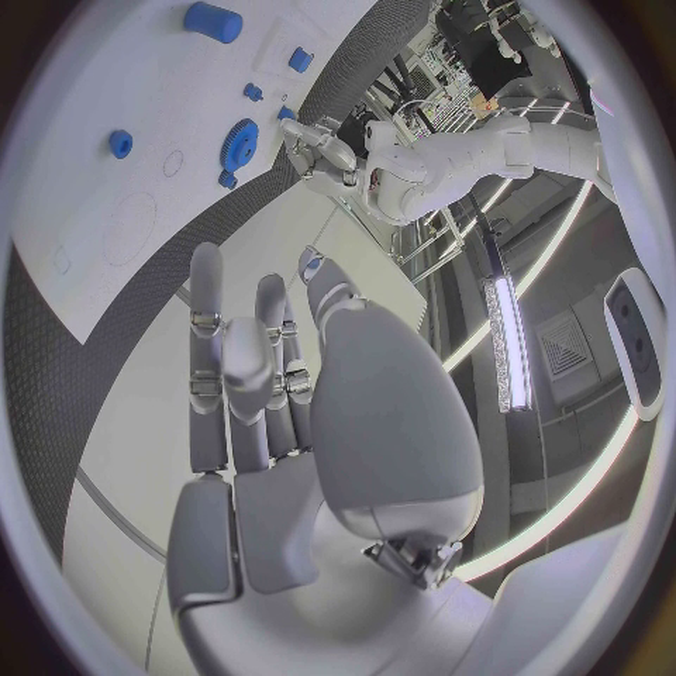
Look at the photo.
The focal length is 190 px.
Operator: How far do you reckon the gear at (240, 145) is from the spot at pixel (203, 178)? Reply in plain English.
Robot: About 2.2 inches, straight-line.
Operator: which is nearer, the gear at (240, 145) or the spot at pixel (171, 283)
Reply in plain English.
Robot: The gear at (240, 145) is closest.
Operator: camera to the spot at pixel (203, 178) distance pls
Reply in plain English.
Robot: Approximately 6.8 inches.
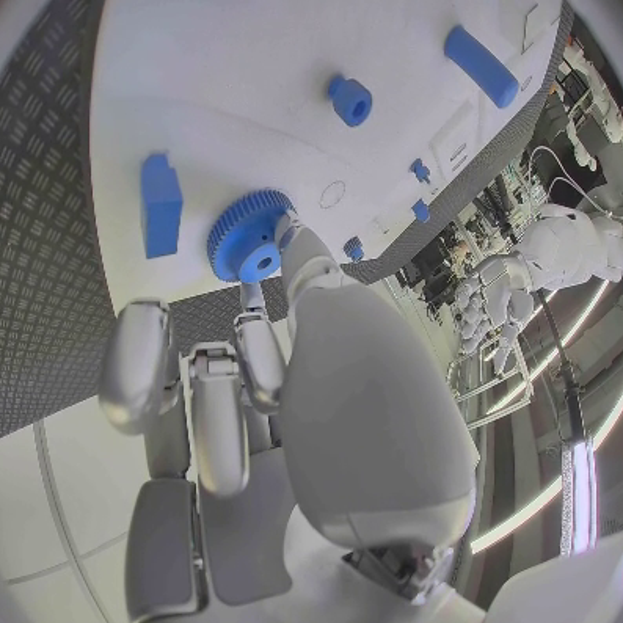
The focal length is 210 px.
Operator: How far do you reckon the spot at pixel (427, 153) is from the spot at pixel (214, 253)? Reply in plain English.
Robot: About 8.2 inches, straight-line.
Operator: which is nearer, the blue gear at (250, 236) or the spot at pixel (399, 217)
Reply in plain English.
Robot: The blue gear at (250, 236) is closest.
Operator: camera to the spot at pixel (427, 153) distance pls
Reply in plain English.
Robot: Approximately 6.8 inches.
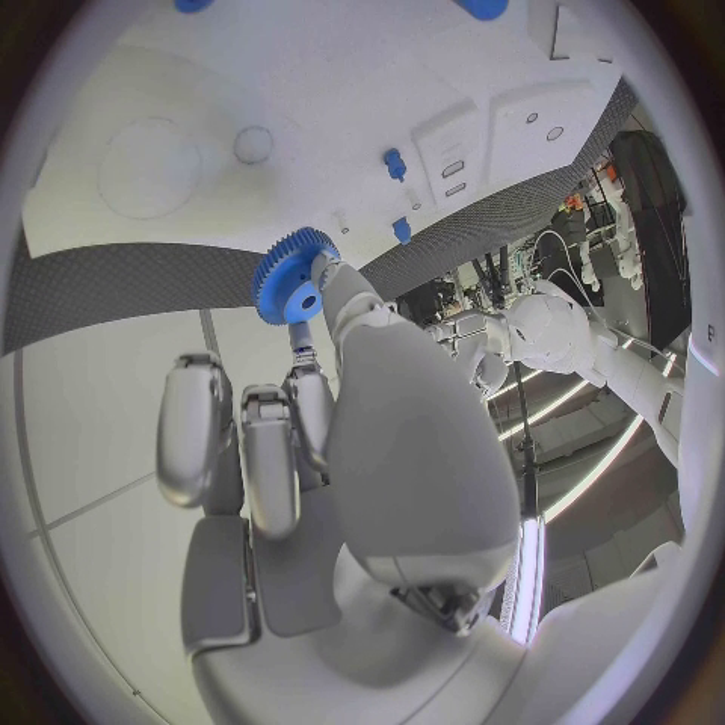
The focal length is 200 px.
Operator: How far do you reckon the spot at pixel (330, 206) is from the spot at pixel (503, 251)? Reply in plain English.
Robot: About 28.2 inches, straight-line.
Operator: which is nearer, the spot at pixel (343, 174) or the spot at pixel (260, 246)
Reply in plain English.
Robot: The spot at pixel (343, 174) is closest.
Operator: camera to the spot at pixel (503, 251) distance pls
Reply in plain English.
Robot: Approximately 22.8 inches.
